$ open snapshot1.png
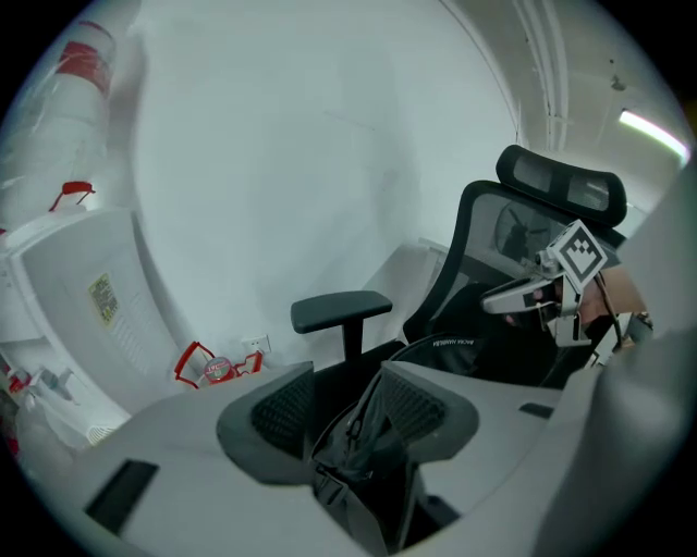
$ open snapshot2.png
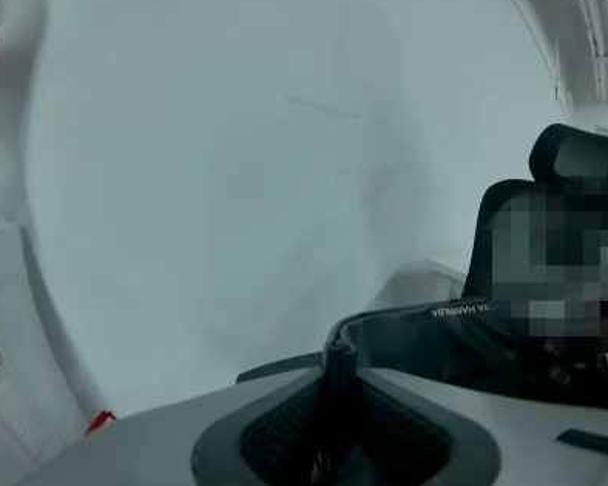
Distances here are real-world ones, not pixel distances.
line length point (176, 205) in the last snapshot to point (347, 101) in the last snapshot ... 406 mm.
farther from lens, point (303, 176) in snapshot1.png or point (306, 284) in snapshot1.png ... Point (306, 284) in snapshot1.png.
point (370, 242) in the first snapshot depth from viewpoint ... 588 mm.
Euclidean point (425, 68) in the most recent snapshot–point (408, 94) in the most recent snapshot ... 124 mm.
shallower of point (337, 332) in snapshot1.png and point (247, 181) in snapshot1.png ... Point (247, 181) in snapshot1.png.
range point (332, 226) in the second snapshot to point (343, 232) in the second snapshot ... 35 mm.
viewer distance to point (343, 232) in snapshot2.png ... 540 mm.
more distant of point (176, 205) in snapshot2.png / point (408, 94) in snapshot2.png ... Point (408, 94) in snapshot2.png.
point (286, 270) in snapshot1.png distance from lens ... 468 mm.
